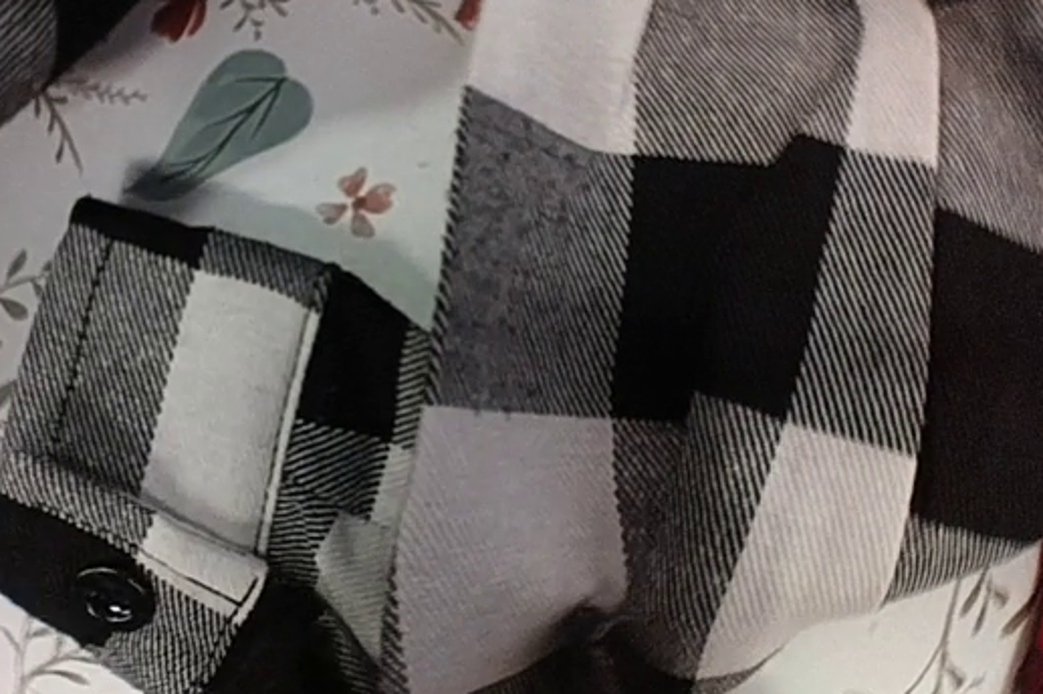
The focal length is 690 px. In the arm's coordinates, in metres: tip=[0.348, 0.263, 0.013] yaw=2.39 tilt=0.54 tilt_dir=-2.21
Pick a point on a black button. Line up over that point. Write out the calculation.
Black button: pixel (116, 596)
Spot straight below the gripper: (436, 641)
Error right in the image: about -0.046 m
Error up in the image: about 0.009 m
Image right, in the arm's axes = (cos(yaw), sin(yaw)) = (cos(2.39), sin(2.39)) = (-0.731, 0.683)
Image up, in the arm's axes = (-sin(yaw), cos(yaw)) = (-0.683, -0.731)
Move = error right * image right + error up * image up = -0.046 * (-0.731, 0.683) + 0.009 * (-0.683, -0.731) = (0.027, -0.038) m
New position = tip + move = (0.348, 0.263) + (0.027, -0.038) = (0.375, 0.225) m
Distance to move = sqrt(0.027^2 + (-0.038)^2) = 0.047 m
Lined up to begin with (within 0.02 m)? 0.047 >= 0.02, so no
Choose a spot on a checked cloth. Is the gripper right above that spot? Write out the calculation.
Checked cloth: pixel (731, 394)
Spot straight below the gripper: (436, 641)
Error right in the image: about 0.039 m
Error up in the image: about 0.037 m
Image right, in the arm's axes = (cos(yaw), sin(yaw)) = (cos(2.39), sin(2.39)) = (-0.731, 0.683)
Image up, in the arm's axes = (-sin(yaw), cos(yaw)) = (-0.683, -0.731)
Move = error right * image right + error up * image up = 0.039 * (-0.731, 0.683) + 0.037 * (-0.683, -0.731) = (-0.054, 0.000) m
New position = tip + move = (0.348, 0.263) + (-0.054, 0.000) = (0.294, 0.263) m
Distance to move = sqrt((-0.054)^2 + 0.000^2) = 0.054 m
Lined up (within 0.02 m)? 0.054 >= 0.02, so no
